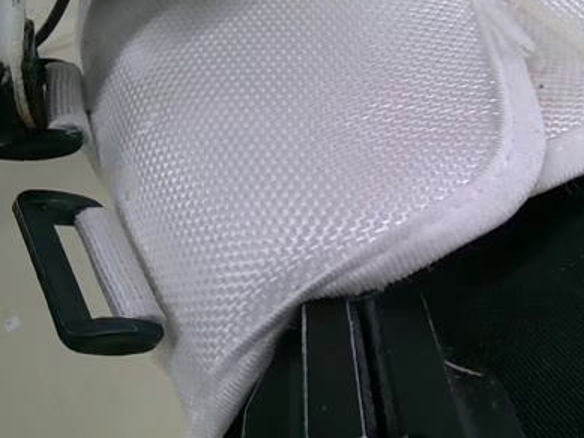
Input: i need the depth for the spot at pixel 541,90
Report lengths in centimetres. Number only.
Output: 10.3
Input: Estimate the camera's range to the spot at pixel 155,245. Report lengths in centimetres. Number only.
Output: 10.2
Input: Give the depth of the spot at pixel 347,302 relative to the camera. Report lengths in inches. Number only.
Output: 3.1
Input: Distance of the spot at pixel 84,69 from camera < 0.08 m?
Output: no
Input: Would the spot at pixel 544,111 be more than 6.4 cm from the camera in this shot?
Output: yes
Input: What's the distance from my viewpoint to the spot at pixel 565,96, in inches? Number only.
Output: 4.0
